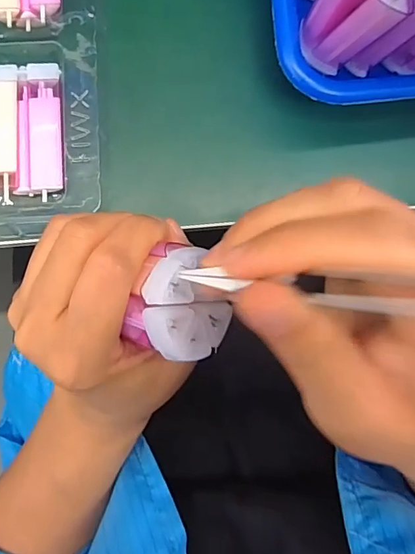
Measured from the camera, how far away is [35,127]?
221 mm

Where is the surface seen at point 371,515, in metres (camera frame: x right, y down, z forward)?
(0.065, 0.098, 0.236)

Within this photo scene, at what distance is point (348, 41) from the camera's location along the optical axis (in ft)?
0.736

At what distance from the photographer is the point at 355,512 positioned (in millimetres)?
238

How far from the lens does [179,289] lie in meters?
0.164

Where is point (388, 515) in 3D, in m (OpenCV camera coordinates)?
(0.072, 0.098, 0.237)

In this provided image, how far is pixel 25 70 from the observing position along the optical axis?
0.219m

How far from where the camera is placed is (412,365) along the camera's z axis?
0.491ft

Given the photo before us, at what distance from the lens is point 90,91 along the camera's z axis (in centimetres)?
21.7

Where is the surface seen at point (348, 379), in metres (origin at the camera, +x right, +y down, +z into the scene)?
(0.038, 0.027, 0.151)

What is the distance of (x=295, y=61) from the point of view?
236 millimetres

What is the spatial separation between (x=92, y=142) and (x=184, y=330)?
111 mm

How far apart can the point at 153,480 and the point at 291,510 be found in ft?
0.214

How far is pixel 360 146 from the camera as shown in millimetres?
272
